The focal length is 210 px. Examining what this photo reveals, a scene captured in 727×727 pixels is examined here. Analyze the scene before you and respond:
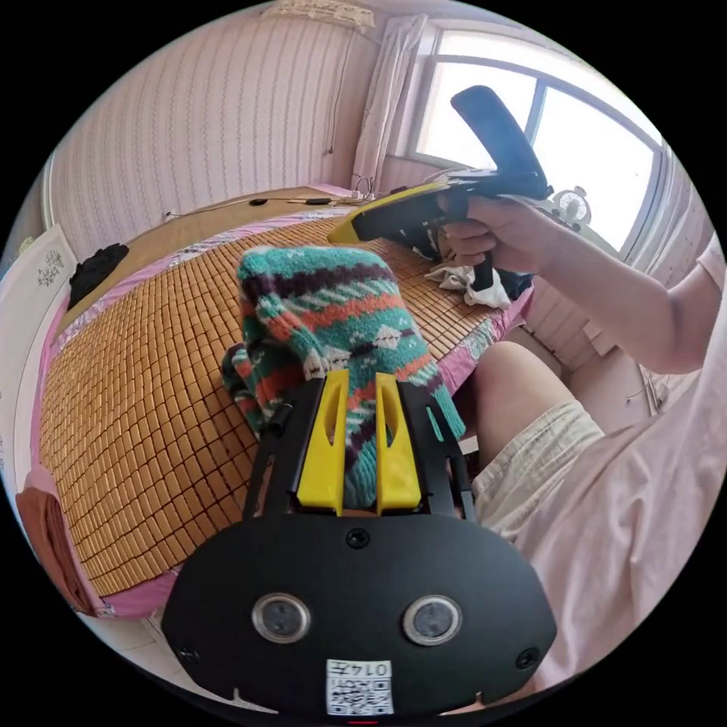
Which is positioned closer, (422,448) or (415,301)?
(422,448)

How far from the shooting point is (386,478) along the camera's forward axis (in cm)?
6.8

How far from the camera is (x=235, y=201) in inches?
43.32

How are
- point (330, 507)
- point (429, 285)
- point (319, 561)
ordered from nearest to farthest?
1. point (319, 561)
2. point (330, 507)
3. point (429, 285)

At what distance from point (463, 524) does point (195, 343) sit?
518 mm

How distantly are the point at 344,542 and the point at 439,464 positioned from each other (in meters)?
0.04

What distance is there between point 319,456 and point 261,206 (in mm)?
1549

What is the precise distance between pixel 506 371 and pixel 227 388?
53.5 centimetres

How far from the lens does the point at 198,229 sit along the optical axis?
0.78 metres

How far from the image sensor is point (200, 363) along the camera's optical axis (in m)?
0.35

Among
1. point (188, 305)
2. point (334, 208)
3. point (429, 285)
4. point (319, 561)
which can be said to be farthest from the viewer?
point (334, 208)

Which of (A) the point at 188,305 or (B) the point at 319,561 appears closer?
(B) the point at 319,561

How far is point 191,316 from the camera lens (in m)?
0.41

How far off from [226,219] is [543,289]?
2.21 m

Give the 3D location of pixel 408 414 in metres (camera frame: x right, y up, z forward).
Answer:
(0.019, -0.018, 0.092)

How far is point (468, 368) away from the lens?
1.595 feet

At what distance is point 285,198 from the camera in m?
1.12

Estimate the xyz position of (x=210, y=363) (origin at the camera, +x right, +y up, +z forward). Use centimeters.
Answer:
(-29.9, 1.8, 35.0)

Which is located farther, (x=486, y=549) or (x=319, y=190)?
(x=319, y=190)

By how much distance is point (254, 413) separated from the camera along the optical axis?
0.961 feet

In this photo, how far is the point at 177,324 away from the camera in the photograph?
15.42 inches

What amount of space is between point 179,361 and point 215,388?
132 mm

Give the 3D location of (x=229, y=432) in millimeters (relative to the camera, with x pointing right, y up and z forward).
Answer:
(-213, -93, 289)
